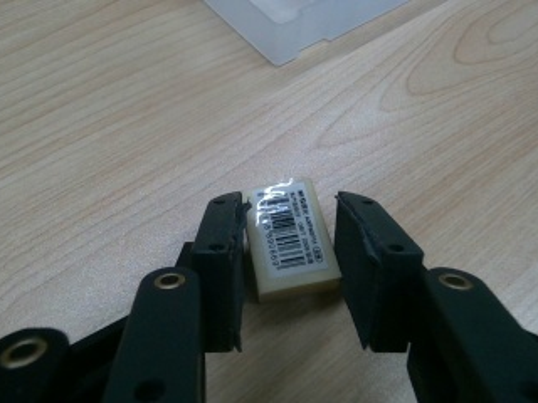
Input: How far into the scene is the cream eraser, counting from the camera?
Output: Close to 8.8 centimeters.
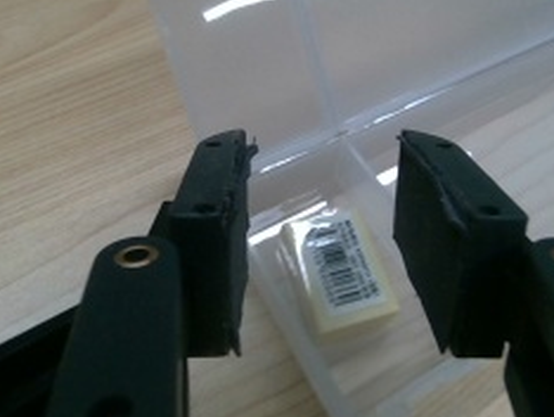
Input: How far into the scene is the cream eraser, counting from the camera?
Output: Close to 14.3 centimeters.
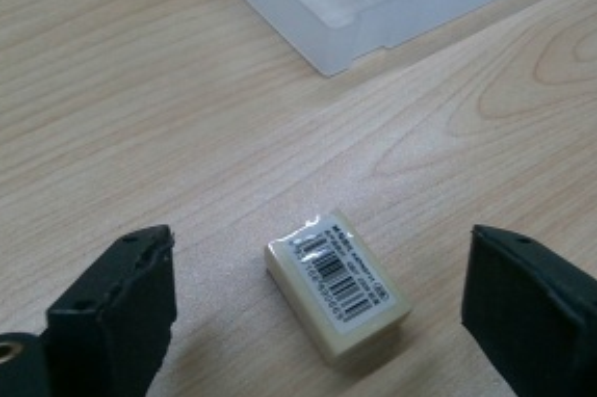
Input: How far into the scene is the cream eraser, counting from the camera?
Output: Close to 10.6 centimeters.
